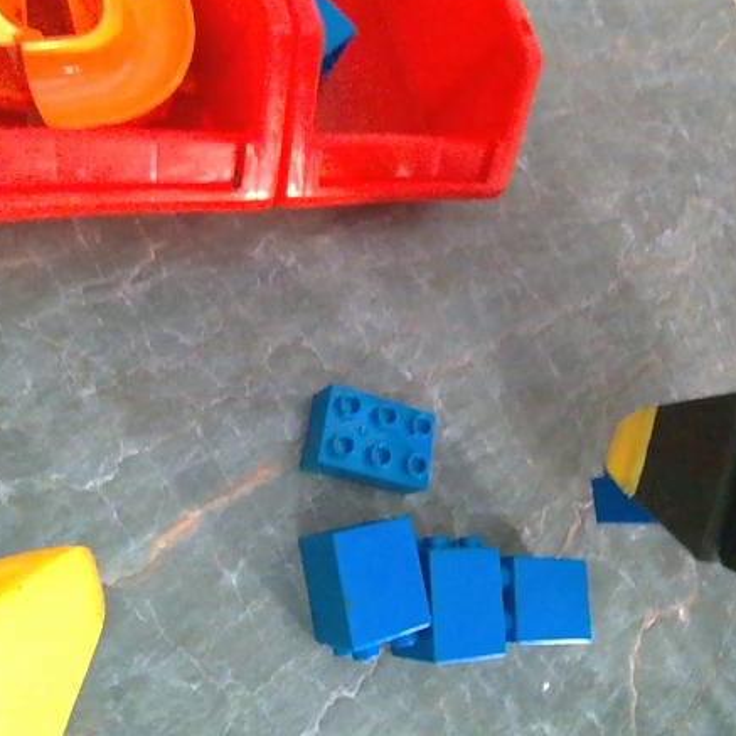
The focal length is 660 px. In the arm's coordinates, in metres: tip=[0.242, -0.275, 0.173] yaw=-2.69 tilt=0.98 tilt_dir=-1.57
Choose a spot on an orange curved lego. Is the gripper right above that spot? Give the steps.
Orange curved lego: at (106, 74)
Spot straight below the gripper: (162, 597)
Gap right in the picture: about -0.050 m
Gap up in the picture: about 0.170 m
Picture right, in the arm's axes = (cos(yaw), sin(yaw)) = (cos(-2.69), sin(-2.69)) = (-0.900, -0.436)
Picture up, in the arm's axes = (-sin(yaw), cos(yaw)) = (0.436, -0.900)
Move = gap right * picture right + gap up * picture up = -0.050 * (-0.900, -0.436) + 0.170 * (0.436, -0.900) = (0.119, -0.131) m
New position = tip + move = (0.242, -0.275) + (0.119, -0.131) = (0.361, -0.406) m
Distance to move = sqrt(0.119^2 + (-0.131)^2) = 0.177 m
Lined up (within 0.02 m)? 0.177 >= 0.02, so no
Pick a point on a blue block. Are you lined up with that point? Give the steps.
Blue block: at (369, 440)
Spot straight below the gripper: (162, 597)
Gap right in the picture: about 0.065 m
Gap up in the picture: about 0.056 m
Picture right, in the arm's axes = (cos(yaw), sin(yaw)) = (cos(-2.69), sin(-2.69)) = (-0.900, -0.436)
Picture up, in the arm's axes = (-sin(yaw), cos(yaw)) = (0.436, -0.900)
Move = gap right * picture right + gap up * picture up = 0.065 * (-0.900, -0.436) + 0.056 * (0.436, -0.900) = (-0.034, -0.079) m
New position = tip + move = (0.242, -0.275) + (-0.034, -0.079) = (0.208, -0.354) m
Distance to move = sqrt((-0.034)^2 + (-0.079)^2) = 0.086 m
Lined up (within 0.02 m)? 0.086 >= 0.02, so no
